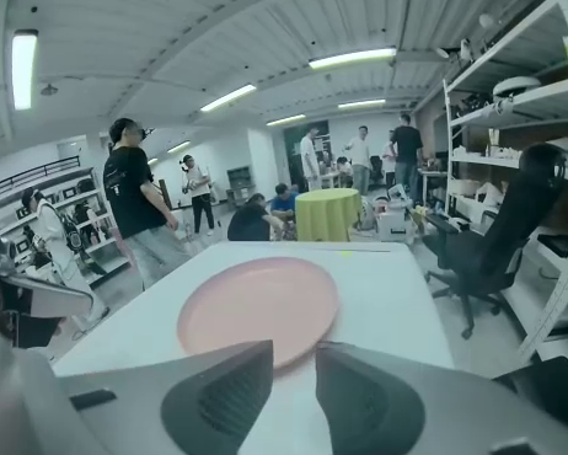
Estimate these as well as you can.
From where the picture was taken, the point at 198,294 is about 307 mm away.
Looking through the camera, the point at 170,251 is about 1277 mm away.
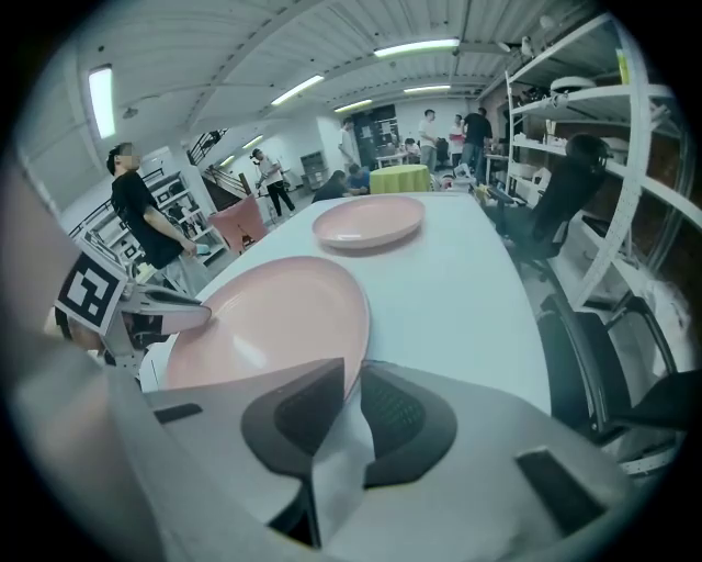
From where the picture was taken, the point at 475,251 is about 231 mm away.
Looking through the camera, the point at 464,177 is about 2014 mm away.
